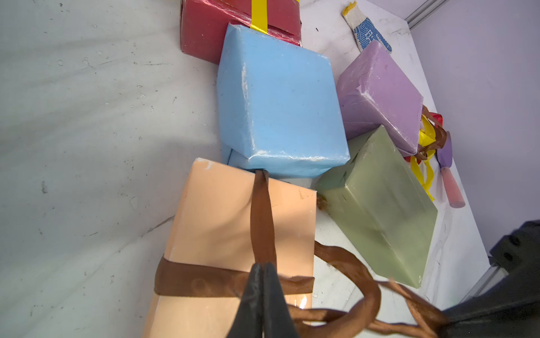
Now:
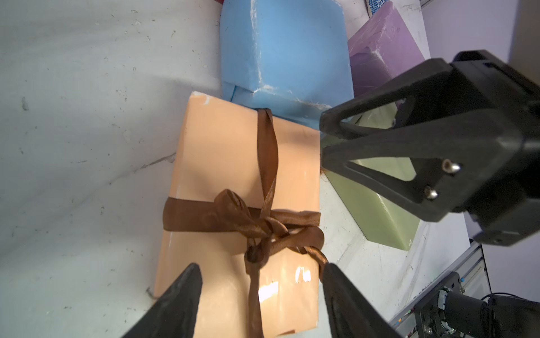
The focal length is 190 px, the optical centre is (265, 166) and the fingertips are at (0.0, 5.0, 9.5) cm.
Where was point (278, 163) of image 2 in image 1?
[272, 225]
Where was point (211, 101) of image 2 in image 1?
[212, 166]
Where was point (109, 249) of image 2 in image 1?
[118, 316]
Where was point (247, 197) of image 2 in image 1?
[238, 260]
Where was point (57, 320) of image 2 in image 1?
out of view
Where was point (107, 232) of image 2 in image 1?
[117, 300]
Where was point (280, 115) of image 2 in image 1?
[275, 171]
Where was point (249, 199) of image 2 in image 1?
[241, 262]
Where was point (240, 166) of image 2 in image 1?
[234, 230]
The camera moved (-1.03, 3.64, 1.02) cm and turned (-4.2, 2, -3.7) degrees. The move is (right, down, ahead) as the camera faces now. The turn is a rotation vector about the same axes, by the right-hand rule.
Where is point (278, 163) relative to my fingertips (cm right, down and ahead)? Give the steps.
In image 1: (272, 225)
Lens distortion: small, but non-square pixels can throw off triangulation
Depth by eye ≈ 15.7 cm
Right of the camera = (x − centre x) × depth ÷ focal length = (278 − 265) × 15.7 ÷ 190 = 1.1 cm
Down from the camera = (y − centre y) × depth ÷ focal length = (163 − 166) × 15.7 ÷ 190 = -0.2 cm
Offset = (right, down, depth) − fingertips = (1.1, -0.2, 15.7) − (0.0, 5.0, 9.5) = (1.1, -5.2, 6.2) cm
Between the fingers? no
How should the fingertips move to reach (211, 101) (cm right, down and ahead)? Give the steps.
In image 1: (212, 166)
Lens distortion: small, but non-square pixels can throw off triangulation
Depth by eye ≈ 14.5 cm
Right of the camera ≈ -4.2 cm
Down from the camera ≈ -4.7 cm
Offset = (right, down, depth) − fingertips = (-4.2, -4.7, 14.5) − (0.0, 5.0, 9.5) = (-4.2, -9.7, 5.0) cm
Between the fingers? no
